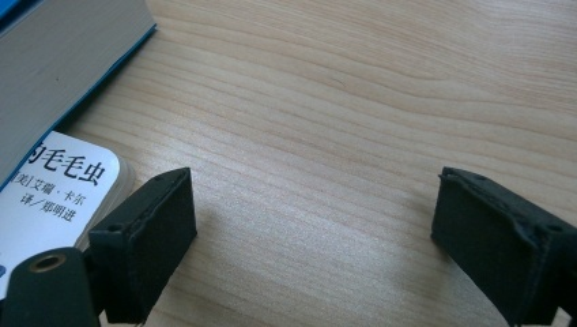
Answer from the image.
Operator: What's the depth of pixel column 444, row 259 in this frame?
[A] 0.163 m
[B] 0.096 m
[C] 0.057 m
Robot: [B]
Operator: I'd like the distance from the camera to pixel column 482, row 131.
[A] 0.115 m
[B] 0.227 m
Robot: [A]
Operator: Estimate how far from the lens pixel column 116, row 59 is.
[A] 0.080 m
[B] 0.052 m
[C] 0.194 m
[D] 0.125 m
Robot: [D]
Operator: Depth to pixel column 385, row 119, please.
[A] 0.059 m
[B] 0.118 m
[C] 0.084 m
Robot: [B]
Operator: What depth does the camera see pixel column 195, row 143 at?
[A] 0.116 m
[B] 0.072 m
[C] 0.185 m
[D] 0.296 m
Robot: [A]
Operator: how far away is pixel column 309, row 263 from the camera in this shot
[A] 0.199 m
[B] 0.096 m
Robot: [B]
Operator: What distance separates pixel column 132, row 130 from the camera?
[A] 0.119 m
[B] 0.181 m
Robot: [A]
Operator: Pixel column 309, row 263 from pixel column 444, row 259, distance?
[A] 0.044 m
[B] 0.070 m
Robot: [A]
